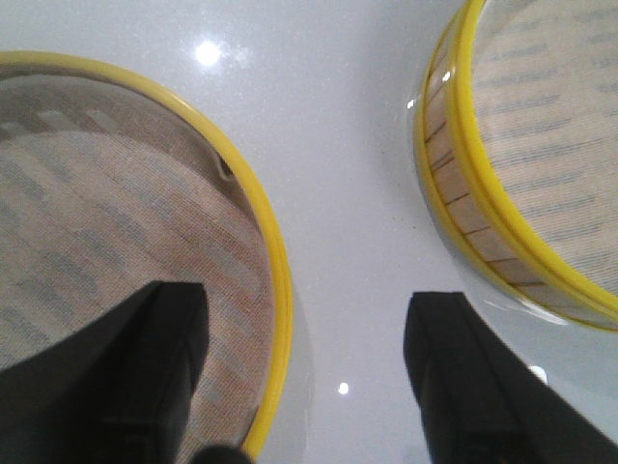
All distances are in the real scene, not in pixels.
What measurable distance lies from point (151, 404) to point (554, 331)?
24.5cm

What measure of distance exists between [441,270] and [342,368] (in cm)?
7.6

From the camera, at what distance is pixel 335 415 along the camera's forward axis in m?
0.24

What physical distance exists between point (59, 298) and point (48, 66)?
0.342 feet

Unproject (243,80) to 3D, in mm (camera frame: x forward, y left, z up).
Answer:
(273, 38, 75)

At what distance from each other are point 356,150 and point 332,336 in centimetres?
10.4

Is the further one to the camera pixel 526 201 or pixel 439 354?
pixel 526 201

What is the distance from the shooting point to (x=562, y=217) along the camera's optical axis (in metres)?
0.24

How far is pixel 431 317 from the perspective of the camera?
0.325 feet

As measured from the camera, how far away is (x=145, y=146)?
230 millimetres

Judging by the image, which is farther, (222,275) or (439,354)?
(222,275)

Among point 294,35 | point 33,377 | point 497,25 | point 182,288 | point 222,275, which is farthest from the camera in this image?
point 294,35

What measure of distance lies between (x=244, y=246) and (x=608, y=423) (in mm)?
214

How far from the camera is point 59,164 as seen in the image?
0.23 m

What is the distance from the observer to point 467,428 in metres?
0.07

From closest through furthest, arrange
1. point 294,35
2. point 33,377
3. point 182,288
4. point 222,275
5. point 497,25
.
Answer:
point 33,377 → point 182,288 → point 222,275 → point 497,25 → point 294,35

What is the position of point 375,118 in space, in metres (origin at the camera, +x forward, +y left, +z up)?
(0.274, -0.038, 0.053)

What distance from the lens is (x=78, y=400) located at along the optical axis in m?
0.07

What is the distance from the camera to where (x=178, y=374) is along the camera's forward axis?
0.09 m

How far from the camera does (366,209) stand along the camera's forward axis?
264 millimetres

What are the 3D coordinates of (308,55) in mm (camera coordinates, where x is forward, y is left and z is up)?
(278, 1, 91)

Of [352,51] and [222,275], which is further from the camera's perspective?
[352,51]

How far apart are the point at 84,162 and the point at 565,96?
9.67 inches
